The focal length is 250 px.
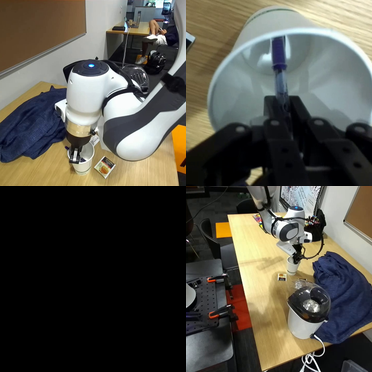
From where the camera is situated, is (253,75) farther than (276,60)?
Yes

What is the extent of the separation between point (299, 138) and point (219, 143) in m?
0.053

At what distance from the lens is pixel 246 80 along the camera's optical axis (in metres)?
0.205

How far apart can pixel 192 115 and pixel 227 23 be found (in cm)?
10.5

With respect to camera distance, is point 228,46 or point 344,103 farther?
point 228,46

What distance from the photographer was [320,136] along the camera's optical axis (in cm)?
11.9

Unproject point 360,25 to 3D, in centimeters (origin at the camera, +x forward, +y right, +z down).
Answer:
(21.9, 6.7, -5.7)

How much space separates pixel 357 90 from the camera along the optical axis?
150 millimetres

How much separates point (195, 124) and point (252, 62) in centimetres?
9.8

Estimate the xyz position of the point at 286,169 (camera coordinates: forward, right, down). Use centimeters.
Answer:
(8.8, 0.2, 2.7)

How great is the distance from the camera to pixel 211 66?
222 mm

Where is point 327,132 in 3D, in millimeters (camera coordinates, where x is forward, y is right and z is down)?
(125, 23, 19)

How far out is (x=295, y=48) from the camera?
21.9cm

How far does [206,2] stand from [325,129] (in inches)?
5.45

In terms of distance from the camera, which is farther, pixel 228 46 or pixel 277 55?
pixel 228 46

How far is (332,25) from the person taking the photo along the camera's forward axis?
0.216 meters

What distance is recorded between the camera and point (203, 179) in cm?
8.9

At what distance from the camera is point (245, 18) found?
0.666 feet

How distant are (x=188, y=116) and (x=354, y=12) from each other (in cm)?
18.4

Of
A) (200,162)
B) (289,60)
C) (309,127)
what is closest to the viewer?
(200,162)

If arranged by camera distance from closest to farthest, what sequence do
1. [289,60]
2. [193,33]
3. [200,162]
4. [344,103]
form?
[200,162]
[344,103]
[193,33]
[289,60]

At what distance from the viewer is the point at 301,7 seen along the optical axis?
205 millimetres

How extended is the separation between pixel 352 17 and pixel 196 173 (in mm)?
181
